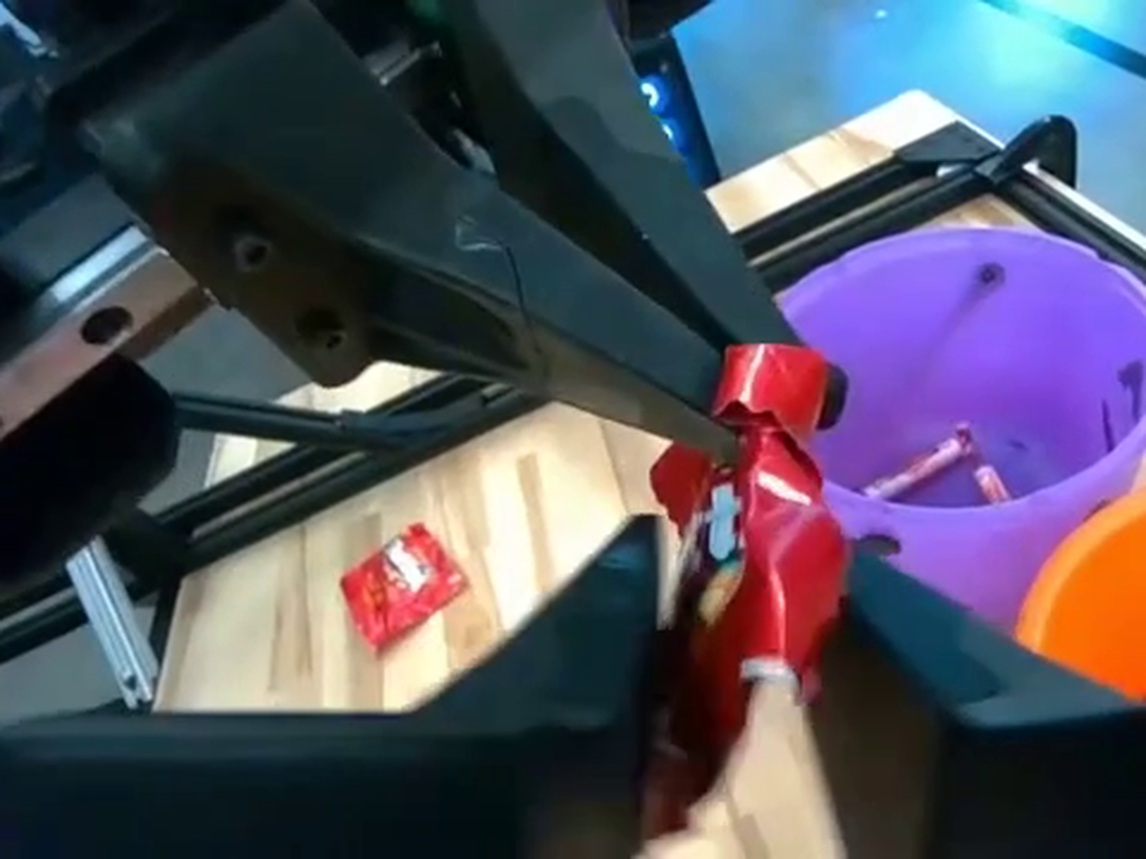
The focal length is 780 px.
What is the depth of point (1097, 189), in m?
1.788
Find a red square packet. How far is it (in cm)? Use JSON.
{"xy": [399, 585], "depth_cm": 53.8}
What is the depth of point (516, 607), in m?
0.497
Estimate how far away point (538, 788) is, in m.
0.037
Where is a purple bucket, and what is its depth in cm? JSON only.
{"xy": [984, 325], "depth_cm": 41.1}
